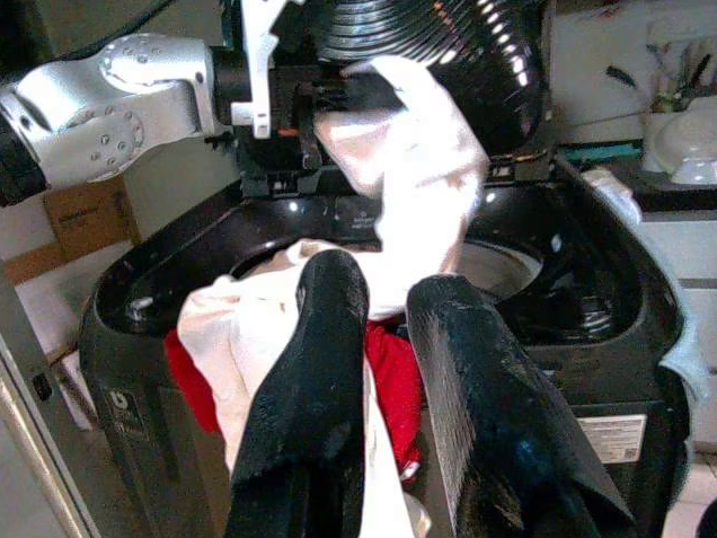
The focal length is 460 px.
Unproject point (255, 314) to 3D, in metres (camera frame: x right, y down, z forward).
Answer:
(-0.084, 0.037, 0.372)

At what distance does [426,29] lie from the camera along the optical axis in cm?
61.2

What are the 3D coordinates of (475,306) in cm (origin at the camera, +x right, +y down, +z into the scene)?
(2.1, 0.7, 8.3)

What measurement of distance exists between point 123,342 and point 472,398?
44.9 centimetres

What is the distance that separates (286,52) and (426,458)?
32.7 cm

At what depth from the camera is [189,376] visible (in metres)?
0.40

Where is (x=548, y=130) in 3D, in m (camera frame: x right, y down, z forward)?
(0.273, -0.199, 0.651)

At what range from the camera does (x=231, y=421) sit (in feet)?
1.26

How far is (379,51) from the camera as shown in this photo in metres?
0.63

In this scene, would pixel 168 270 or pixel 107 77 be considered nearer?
pixel 107 77

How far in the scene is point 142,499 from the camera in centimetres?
51.0

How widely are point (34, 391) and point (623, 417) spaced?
0.56 meters

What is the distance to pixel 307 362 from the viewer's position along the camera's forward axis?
0.07m

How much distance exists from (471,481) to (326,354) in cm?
2.7

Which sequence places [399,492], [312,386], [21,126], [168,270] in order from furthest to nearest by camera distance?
1. [168,270]
2. [399,492]
3. [21,126]
4. [312,386]

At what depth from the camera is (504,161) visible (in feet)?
2.22

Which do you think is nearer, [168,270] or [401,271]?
[401,271]

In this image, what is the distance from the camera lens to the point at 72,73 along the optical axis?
26.0 cm

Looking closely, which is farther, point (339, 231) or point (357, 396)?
point (339, 231)

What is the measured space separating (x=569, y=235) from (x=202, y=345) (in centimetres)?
43.0

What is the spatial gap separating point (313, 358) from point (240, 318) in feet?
1.04

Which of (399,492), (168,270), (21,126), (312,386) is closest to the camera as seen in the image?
(312,386)

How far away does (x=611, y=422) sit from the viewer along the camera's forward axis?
1.181 ft
